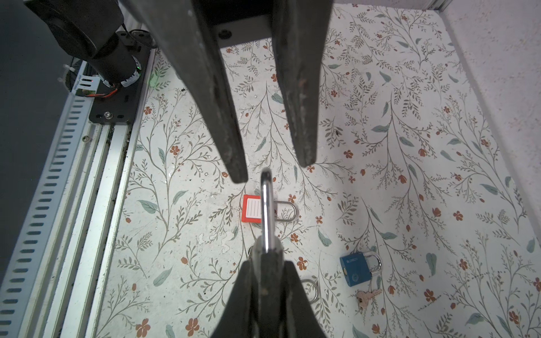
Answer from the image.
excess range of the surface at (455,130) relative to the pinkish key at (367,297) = 11.1cm
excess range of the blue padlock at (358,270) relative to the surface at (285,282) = 20.8cm
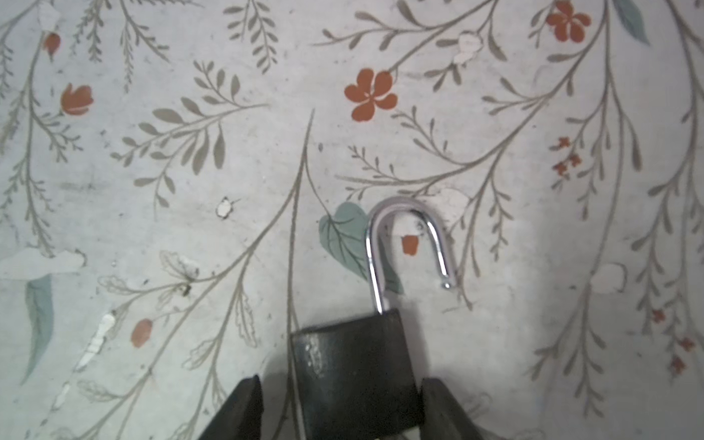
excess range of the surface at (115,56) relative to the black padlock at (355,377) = 2.7cm
